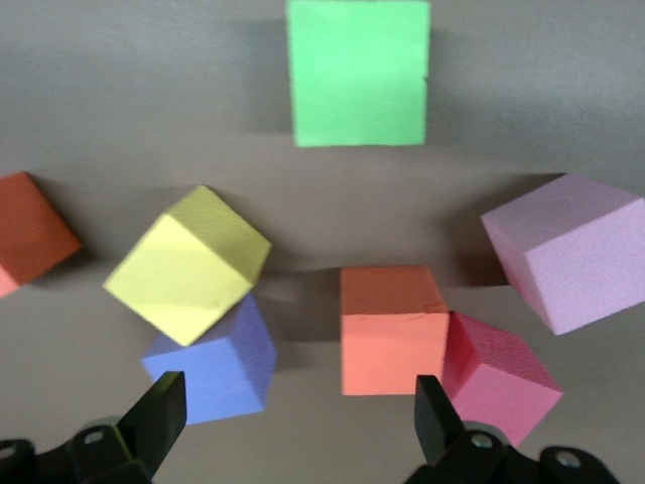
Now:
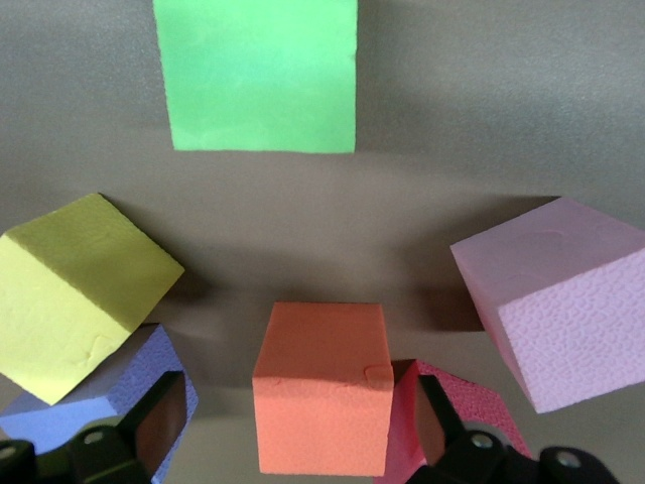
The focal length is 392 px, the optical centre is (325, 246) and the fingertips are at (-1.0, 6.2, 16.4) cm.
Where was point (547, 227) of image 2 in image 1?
[557, 195]
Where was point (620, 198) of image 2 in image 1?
[613, 172]
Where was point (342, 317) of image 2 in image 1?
[398, 274]
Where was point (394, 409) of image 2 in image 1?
[448, 338]
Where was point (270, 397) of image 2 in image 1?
[355, 331]
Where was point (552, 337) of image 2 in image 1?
[565, 273]
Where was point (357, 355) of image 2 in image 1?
[416, 299]
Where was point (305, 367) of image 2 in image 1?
[379, 308]
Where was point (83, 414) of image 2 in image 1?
[211, 352]
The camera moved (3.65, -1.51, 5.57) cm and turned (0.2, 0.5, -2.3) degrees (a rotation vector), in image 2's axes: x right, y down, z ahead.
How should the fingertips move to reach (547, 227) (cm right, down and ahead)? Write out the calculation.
Same point in image 1: (557, 195)
Lens distortion: small
With the camera's turn undone = (557, 195) rotated by (-0.2, -0.5, 2.3) degrees = (554, 206)
Disparity in y = 206 - 227 = -21 px
Pixels from centre = 206 - 246 = -40 px
Depth = (focal length * move down - pixels from centre * move ahead) / disparity = (392 * (-1.51) - (-40) * 5.57) / (-21) = (-591.92 - (-222.8)) / (-21) = -369.12 / (-21) = 17.6 cm
Right of the camera = (x - centre x) * depth / focal length = (547 - 325) * 17.6 / 392 = 10.0 cm
Down from the camera = (y - centre y) * depth / focal length = (227 - 246) * 17.6 / 392 = -0.9 cm
Offset = (right, down, depth) - fingertips = (10.0, -0.9, 17.6) - (-1.0, 6.2, 16.4) = (11.0, -7.1, 1.2) cm
Is that point where the fingertips would close? no
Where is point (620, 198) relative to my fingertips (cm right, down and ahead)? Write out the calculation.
Same point in image 1: (613, 172)
Lens distortion: small
With the camera's turn undone = (613, 172) rotated by (-0.2, -0.5, 2.3) degrees = (610, 185)
Disparity in y = 185 - 198 = -13 px
Pixels from centre = 185 - 246 = -61 px
Depth = (focal length * move down - pixels from centre * move ahead) / disparity = (392 * (-1.51) - (-61) * 5.57) / (-13) = (-591.92 - (-339.77)) / (-13) = -252.15 / (-13) = 19.4 cm
Right of the camera ~ 14.8 cm
Down from the camera ~ -2.4 cm
Offset = (right, down, depth) - fingertips = (14.8, -2.4, 19.4) - (-1.0, 6.2, 16.4) = (15.8, -8.6, 3.0) cm
Is that point where the fingertips would close? no
